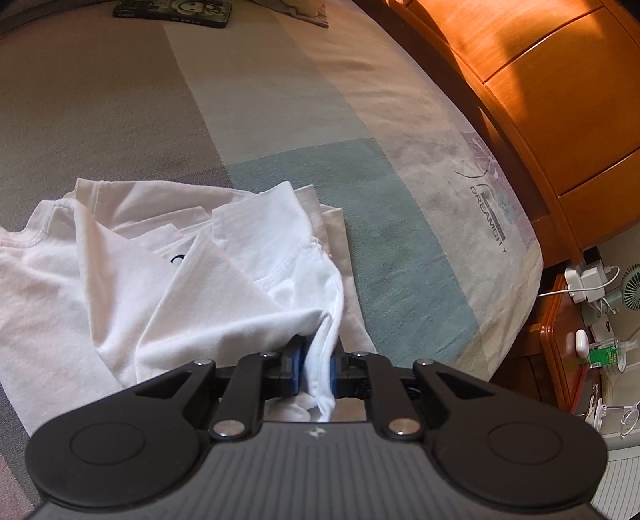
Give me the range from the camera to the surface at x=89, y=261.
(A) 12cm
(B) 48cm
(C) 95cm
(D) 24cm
(A)
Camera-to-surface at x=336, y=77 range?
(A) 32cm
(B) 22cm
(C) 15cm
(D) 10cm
(A)
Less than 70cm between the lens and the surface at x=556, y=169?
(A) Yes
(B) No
(A)
